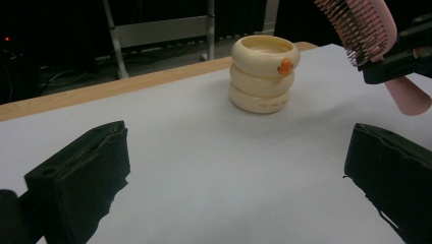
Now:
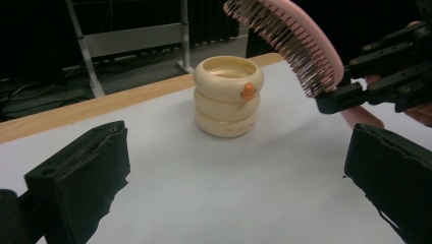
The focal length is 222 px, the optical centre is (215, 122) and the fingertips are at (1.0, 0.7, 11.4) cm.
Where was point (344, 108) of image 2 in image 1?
[392, 77]
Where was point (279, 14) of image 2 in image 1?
out of view
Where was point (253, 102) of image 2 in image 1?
[288, 79]
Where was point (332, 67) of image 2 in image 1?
[386, 31]
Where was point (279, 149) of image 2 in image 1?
[313, 126]
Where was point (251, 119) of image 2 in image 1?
[284, 96]
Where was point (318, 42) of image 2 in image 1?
[375, 4]
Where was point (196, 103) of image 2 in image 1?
[231, 79]
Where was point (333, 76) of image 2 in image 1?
[385, 41]
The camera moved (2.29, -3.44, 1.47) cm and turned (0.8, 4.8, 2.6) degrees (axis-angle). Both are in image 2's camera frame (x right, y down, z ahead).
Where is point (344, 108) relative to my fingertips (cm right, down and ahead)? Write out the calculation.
Match in image 1: (392, 77)
Lens distortion: small
Corrected for the turn = (392, 77) rotated by (-0.8, -4.8, -2.6) degrees = (361, 76)
Shift in y = 76 - 108 = -32 px
Pixels from centre = 76 - 122 = -46 px
Depth = (focal length * move down - pixels from centre * move ahead) / shift = (222 * (-3.44) - (-46) * 1.47) / (-32) = (-763.68 - (-67.62)) / (-32) = -696.06 / (-32) = 21.8 cm
Right of the camera = (x - centre x) * depth / focal length = (344 - 215) * 21.8 / 222 = 12.7 cm
Down from the camera = (y - centre y) * depth / focal length = (108 - 122) * 21.8 / 222 = -1.4 cm
From the fingertips = (right, down, depth) - fingertips = (12.7, -1.4, 21.8) - (1.0, 0.7, 11.4) = (11.7, -2.1, 10.4) cm
If I closed now, would that point be between the fingertips? no
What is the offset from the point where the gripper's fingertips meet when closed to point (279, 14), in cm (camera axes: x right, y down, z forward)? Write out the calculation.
Match in image 1: out of view, so can't triangulate
Estimated depth: about 14.8 cm
Right of the camera = (x - centre x) * depth / focal length = (279 - 215) * 14.8 / 222 = 4.3 cm
Down from the camera = (y - centre y) * depth / focal length = (14 - 122) * 14.8 / 222 = -7.2 cm
From the fingertips = (right, down, depth) - fingertips = (4.3, -7.2, 14.8) - (1.0, 0.7, 11.4) = (3.3, -7.9, 3.4) cm
If I closed now, would that point be between the fingertips? no
